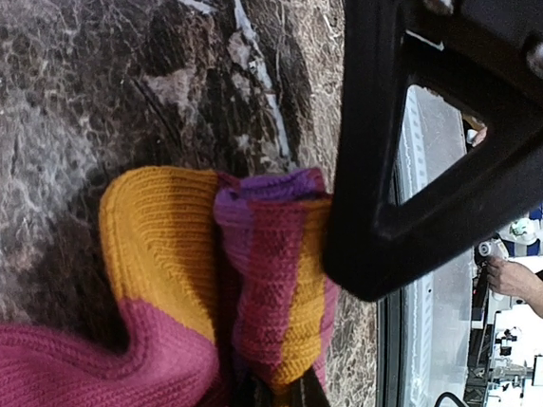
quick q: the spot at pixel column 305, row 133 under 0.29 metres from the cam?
Yes
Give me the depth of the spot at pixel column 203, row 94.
9 centimetres
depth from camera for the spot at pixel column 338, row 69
16 centimetres
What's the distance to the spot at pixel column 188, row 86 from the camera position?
9 centimetres
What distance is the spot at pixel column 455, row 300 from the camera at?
38 centimetres
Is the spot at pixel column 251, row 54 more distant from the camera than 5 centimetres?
Yes
